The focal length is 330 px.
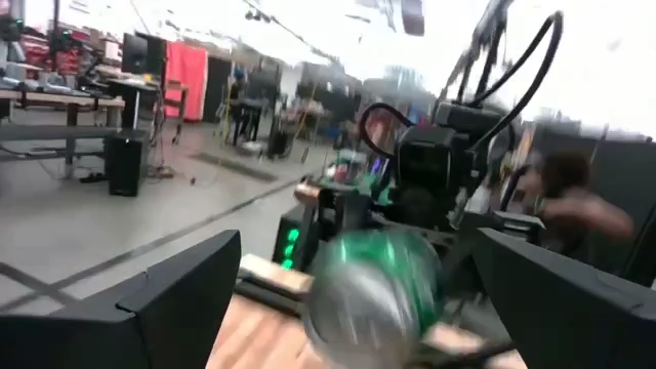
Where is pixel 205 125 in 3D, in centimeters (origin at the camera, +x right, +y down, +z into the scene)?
(-206.6, -102.2, 549.9)

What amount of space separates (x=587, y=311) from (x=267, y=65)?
558.1 centimetres

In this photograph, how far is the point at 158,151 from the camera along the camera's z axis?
415.5 cm

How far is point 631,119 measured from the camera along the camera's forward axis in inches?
142.00

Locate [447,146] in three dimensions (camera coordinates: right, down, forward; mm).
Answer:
(96, -34, 270)

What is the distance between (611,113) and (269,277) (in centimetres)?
448.8

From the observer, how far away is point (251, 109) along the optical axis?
17.572 feet

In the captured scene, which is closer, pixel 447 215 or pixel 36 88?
pixel 447 215

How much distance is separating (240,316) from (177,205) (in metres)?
2.89

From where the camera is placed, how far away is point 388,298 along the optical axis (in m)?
0.17

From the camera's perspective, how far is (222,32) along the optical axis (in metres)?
5.11

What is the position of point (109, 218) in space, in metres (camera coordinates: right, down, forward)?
(-1.822, 0.262, 2.715)

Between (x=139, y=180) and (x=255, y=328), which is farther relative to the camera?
(x=139, y=180)

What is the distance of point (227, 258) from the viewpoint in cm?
9.4

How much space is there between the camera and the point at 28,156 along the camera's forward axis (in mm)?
3032

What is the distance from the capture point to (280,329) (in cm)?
68.0

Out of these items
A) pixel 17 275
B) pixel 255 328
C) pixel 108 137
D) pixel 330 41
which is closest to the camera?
pixel 255 328

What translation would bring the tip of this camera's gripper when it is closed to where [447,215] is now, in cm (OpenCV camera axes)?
(8.9, 0.5, 17.0)

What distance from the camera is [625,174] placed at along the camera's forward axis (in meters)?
2.70

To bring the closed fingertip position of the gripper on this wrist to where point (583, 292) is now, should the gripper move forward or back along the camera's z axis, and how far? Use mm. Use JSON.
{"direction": "back", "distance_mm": 44}

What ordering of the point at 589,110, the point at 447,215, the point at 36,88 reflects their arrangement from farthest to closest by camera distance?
the point at 589,110 → the point at 36,88 → the point at 447,215

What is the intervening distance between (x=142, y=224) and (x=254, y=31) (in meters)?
3.60

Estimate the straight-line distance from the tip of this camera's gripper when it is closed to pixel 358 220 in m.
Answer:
0.16

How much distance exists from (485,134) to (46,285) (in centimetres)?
237.0

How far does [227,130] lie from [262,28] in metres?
1.69

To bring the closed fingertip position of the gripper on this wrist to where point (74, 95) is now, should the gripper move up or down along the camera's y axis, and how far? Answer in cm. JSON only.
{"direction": "up", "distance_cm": 84.2}

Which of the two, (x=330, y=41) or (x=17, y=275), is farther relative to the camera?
(x=330, y=41)
